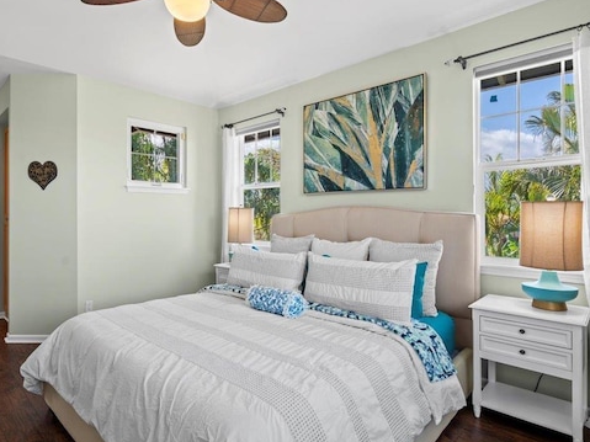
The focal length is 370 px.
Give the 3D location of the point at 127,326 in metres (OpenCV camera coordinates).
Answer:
(-0.94, 0.59, 2.03)

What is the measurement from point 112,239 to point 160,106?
65.2 inches

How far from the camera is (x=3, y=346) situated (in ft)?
11.2

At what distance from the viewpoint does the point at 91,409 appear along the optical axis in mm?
1680

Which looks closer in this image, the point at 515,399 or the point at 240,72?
the point at 515,399

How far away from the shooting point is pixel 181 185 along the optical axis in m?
4.53

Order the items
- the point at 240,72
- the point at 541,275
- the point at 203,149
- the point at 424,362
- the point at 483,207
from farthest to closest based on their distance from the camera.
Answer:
the point at 203,149
the point at 240,72
the point at 483,207
the point at 541,275
the point at 424,362

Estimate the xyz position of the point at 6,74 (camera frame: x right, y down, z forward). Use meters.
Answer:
(-2.89, -1.47, 3.50)

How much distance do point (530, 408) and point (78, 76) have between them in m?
4.58

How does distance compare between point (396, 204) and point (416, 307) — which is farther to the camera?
point (396, 204)

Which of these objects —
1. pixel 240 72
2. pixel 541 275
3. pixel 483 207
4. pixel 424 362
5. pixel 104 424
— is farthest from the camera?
pixel 240 72

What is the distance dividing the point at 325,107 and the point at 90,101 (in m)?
2.41

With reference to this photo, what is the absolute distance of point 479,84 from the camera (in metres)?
2.90

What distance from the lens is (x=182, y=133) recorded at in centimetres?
455

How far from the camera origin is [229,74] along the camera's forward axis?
3797 mm

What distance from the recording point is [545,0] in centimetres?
256

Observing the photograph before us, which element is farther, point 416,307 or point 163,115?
point 163,115

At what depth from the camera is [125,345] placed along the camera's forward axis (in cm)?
178

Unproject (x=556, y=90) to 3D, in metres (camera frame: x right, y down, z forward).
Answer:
(1.72, -0.87, 2.65)

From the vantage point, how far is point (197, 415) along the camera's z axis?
1.27m

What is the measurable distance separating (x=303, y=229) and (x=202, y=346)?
6.66 feet

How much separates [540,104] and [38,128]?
4328 mm

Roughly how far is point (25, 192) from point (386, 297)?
11.7ft
